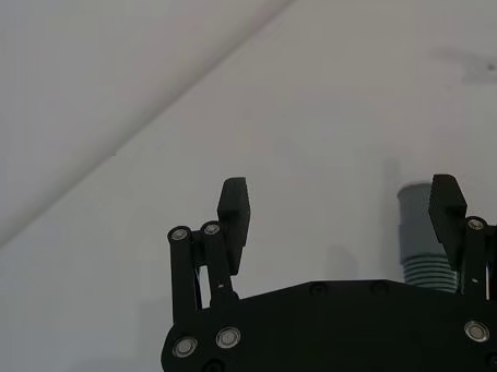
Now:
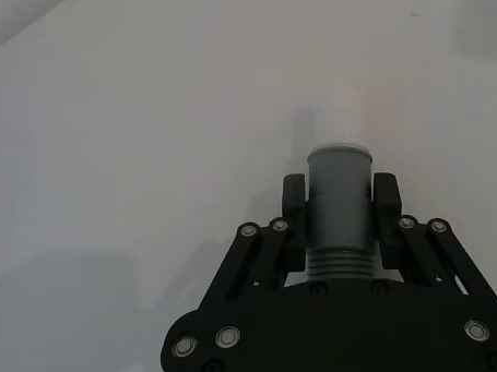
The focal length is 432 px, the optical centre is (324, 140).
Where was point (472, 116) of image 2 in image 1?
out of view
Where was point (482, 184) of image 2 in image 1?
out of view
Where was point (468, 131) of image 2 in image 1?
out of view
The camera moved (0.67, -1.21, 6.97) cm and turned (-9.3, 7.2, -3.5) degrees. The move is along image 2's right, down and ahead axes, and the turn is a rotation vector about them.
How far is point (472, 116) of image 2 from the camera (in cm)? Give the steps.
In image 1: out of view, so can't triangulate
Depth by eye: about 18.3 cm
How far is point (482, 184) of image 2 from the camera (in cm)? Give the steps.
In image 1: out of view, so can't triangulate
Depth by eye: about 17.0 cm
